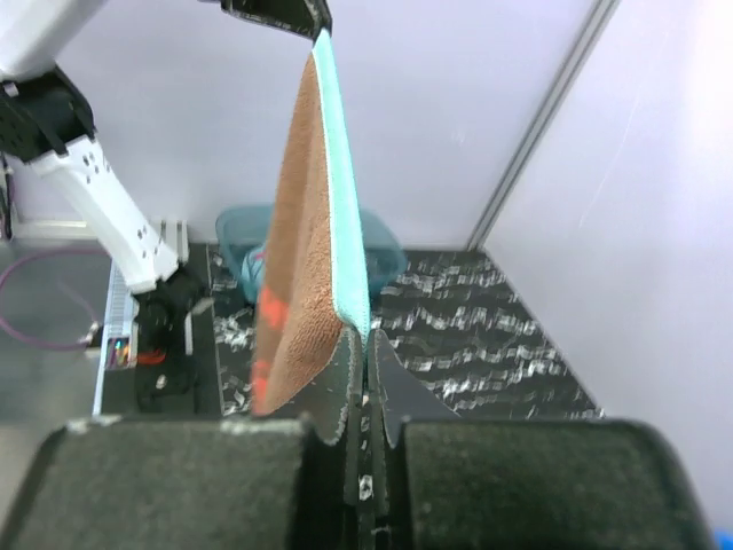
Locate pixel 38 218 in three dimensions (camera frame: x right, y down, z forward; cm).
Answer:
(-60.9, -11.3, 81.2)

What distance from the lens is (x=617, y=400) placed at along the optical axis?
847mm

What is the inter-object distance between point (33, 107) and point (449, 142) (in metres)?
0.74

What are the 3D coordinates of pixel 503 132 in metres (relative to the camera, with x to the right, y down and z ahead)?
(0.296, -0.330, 0.998)

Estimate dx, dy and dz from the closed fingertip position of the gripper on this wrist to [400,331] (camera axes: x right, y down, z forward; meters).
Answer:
(0.059, 0.082, 0.730)

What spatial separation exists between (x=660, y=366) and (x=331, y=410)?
866 mm

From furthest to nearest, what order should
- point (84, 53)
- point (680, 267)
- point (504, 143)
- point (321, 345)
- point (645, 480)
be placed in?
1. point (504, 143)
2. point (680, 267)
3. point (84, 53)
4. point (321, 345)
5. point (645, 480)

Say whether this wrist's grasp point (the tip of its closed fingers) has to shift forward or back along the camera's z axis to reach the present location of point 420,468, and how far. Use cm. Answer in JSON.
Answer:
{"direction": "back", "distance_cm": 10.7}

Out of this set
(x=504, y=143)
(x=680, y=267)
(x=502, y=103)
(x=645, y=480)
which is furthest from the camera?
(x=504, y=143)

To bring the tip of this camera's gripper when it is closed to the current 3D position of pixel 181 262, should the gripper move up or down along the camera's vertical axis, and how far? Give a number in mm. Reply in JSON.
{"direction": "up", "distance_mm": 44}

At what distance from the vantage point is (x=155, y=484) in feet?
0.10

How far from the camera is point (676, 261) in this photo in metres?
0.74

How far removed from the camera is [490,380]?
85.0 centimetres

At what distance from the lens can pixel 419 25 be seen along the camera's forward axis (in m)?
0.79

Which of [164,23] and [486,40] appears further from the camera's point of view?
[486,40]

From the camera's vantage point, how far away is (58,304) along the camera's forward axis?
709mm

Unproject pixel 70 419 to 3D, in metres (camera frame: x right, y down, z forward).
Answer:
(-0.397, 0.185, 0.586)

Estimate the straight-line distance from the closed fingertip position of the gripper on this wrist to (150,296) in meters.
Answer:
0.54

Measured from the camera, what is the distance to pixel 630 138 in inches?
32.12

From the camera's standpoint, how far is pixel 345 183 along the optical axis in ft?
0.61

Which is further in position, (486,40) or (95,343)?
(486,40)

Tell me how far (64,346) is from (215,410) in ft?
0.80

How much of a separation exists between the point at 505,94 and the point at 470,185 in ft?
0.72

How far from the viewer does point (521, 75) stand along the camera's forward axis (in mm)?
911

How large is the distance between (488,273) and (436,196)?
0.763ft

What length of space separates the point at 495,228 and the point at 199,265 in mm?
728

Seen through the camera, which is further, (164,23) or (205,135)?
(205,135)
